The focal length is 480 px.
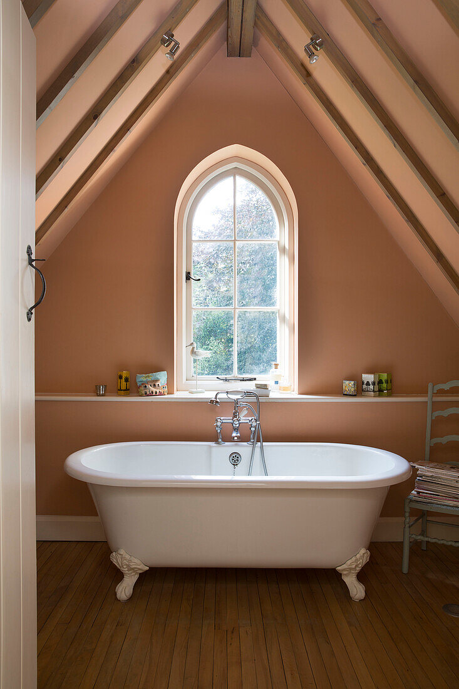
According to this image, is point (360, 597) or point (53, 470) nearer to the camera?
point (360, 597)

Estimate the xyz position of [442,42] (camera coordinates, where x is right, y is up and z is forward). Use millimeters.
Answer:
(752, 1065, 1711)

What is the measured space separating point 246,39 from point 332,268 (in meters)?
1.51

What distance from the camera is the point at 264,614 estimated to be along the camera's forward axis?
2197 mm

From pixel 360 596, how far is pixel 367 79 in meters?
2.42

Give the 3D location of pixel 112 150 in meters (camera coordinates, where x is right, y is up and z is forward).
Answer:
(-0.65, 1.08, 2.71)

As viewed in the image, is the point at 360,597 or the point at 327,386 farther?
the point at 327,386

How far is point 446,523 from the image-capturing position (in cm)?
270

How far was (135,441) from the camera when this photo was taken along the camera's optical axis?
303 centimetres

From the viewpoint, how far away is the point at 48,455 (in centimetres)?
306

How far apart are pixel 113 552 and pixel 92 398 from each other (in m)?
1.00

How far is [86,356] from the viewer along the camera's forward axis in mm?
3195

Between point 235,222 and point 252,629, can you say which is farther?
point 235,222

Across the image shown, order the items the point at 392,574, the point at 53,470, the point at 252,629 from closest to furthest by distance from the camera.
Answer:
the point at 252,629 → the point at 392,574 → the point at 53,470

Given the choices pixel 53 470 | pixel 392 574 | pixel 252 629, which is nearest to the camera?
pixel 252 629

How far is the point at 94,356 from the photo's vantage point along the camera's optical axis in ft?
10.5

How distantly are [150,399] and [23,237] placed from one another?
6.10 ft

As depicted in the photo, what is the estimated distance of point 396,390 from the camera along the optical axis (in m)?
3.20

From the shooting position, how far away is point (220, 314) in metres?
3.46

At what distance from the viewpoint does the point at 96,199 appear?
3197mm

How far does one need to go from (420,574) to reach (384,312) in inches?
61.4

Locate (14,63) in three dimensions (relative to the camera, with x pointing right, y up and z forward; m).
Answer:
(-0.54, 0.70, 1.21)

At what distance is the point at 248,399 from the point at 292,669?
1.53 m
